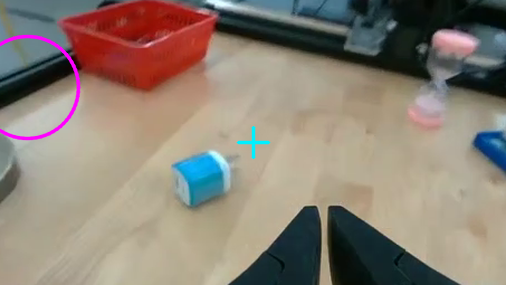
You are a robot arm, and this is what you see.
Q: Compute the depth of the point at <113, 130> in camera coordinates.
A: 343mm
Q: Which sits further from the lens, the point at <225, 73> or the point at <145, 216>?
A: the point at <225, 73>
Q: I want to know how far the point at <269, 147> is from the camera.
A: 341mm
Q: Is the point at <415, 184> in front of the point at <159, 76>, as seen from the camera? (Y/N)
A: Y
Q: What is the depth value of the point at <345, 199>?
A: 288mm
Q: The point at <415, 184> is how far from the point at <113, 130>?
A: 278mm
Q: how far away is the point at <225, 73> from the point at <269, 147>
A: 162mm
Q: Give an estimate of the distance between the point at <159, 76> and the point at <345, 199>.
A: 250mm
